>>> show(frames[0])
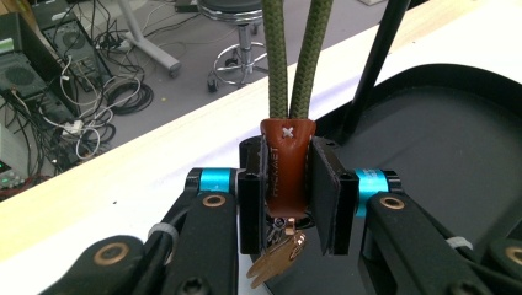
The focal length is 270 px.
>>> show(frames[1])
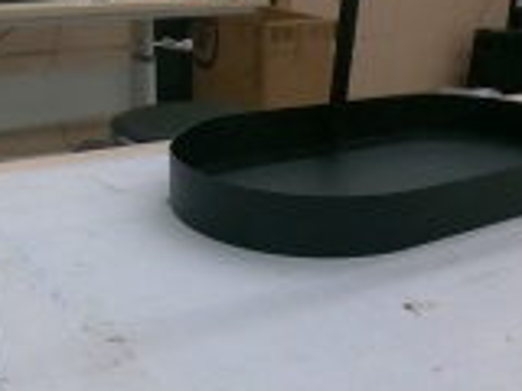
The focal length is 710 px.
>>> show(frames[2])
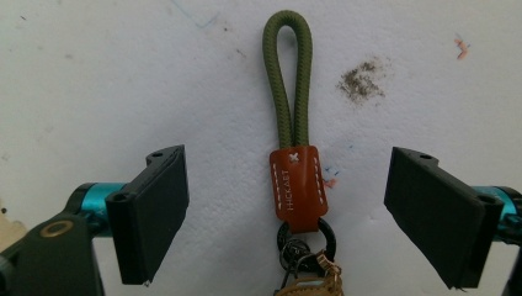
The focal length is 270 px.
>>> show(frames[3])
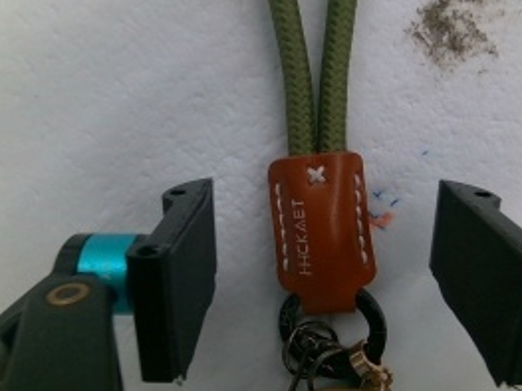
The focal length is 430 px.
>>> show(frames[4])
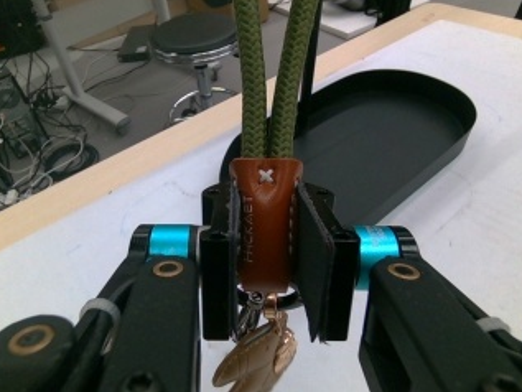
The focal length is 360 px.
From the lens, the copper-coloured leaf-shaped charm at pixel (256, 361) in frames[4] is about 4.2 inches away.
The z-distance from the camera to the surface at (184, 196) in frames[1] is 13.6 inches.
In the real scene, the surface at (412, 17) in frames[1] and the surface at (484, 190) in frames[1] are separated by 121.5 inches, point to point.
